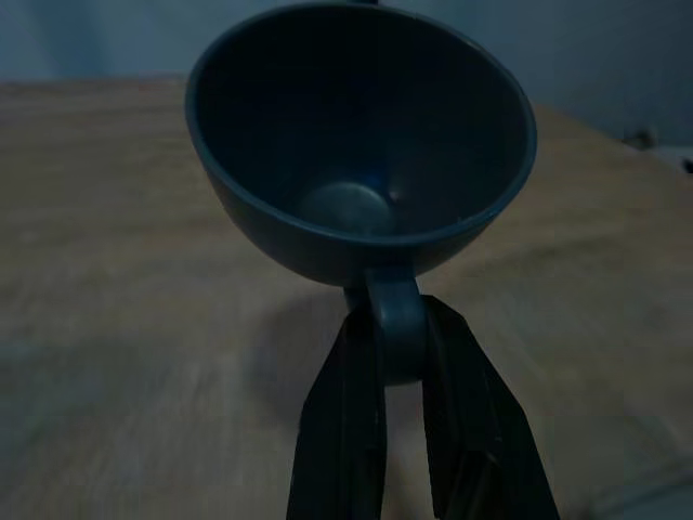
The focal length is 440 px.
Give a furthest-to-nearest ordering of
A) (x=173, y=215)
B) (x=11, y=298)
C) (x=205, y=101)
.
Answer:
(x=173, y=215) → (x=11, y=298) → (x=205, y=101)

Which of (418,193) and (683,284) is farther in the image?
(683,284)

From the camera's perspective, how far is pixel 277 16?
12.0 centimetres

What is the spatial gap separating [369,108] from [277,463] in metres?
0.133

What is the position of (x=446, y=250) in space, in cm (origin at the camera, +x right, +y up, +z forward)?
(2.3, 0.1, 10.0)

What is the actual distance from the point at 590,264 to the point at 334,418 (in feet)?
0.855

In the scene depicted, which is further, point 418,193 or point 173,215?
point 173,215

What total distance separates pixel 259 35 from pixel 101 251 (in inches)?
8.00

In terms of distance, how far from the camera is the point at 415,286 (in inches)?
3.79

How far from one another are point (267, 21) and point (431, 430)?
111 millimetres

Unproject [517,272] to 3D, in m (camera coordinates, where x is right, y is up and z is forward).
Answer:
(0.104, -0.011, 0.267)

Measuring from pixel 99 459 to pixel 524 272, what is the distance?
0.236m

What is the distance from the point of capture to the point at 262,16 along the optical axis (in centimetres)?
11.8

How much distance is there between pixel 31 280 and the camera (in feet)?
0.792

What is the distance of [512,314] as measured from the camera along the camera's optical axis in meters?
0.234

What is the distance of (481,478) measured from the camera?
6.7 centimetres

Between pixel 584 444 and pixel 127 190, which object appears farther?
pixel 127 190

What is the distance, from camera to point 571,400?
190 mm

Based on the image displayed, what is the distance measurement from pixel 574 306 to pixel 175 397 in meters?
0.209

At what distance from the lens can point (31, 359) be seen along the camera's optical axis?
0.641ft

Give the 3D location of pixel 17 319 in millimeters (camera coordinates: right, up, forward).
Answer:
(-164, -32, 216)

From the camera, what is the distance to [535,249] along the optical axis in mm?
289

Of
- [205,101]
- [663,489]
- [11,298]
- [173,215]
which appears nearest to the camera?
[205,101]
